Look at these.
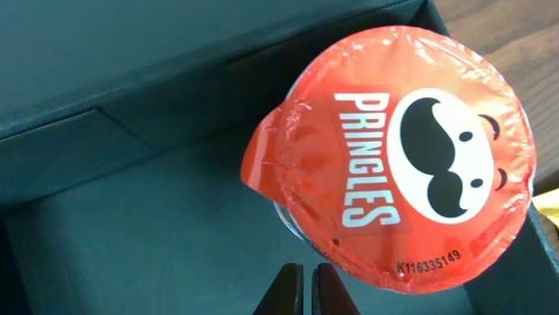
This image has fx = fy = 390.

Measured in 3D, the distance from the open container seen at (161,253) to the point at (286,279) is 12.1 centimeters.
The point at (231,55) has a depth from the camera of 12.4 centimeters.
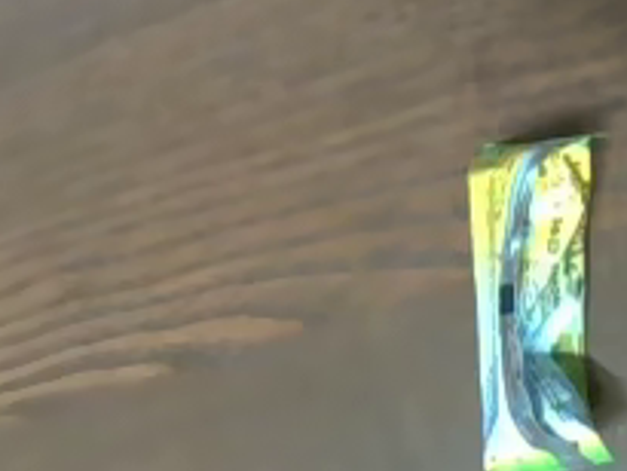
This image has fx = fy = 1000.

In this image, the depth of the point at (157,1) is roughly 44.0 centimeters.
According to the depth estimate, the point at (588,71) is 35.8 centimeters from the camera.
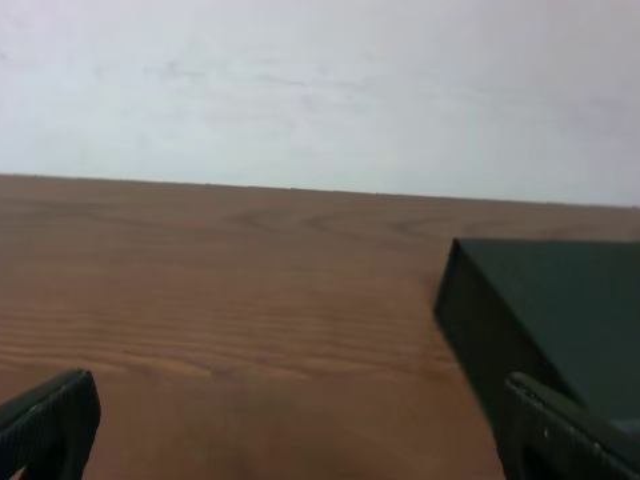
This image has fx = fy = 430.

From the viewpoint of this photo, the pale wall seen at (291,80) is 57.7 centimeters away.
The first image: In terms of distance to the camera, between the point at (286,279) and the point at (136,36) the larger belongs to the point at (136,36).
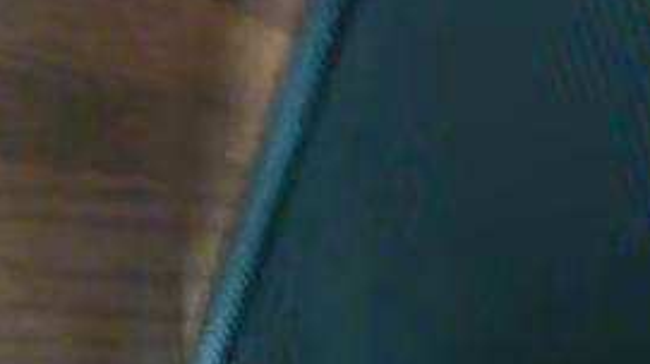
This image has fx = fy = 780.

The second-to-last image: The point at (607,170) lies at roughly 67.4 centimeters from the camera.
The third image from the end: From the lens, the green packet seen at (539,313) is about 32.6 centimeters away.
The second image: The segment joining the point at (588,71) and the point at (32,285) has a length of 24.9 centimeters.
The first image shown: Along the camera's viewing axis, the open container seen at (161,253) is 18.7 centimeters out.
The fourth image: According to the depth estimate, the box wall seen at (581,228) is 9.3 centimeters from the camera.
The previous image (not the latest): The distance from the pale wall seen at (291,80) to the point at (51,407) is 55.8 centimeters.
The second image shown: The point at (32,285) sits 44.5 centimeters from the camera.
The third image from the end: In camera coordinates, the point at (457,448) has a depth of 35.6 centimeters.
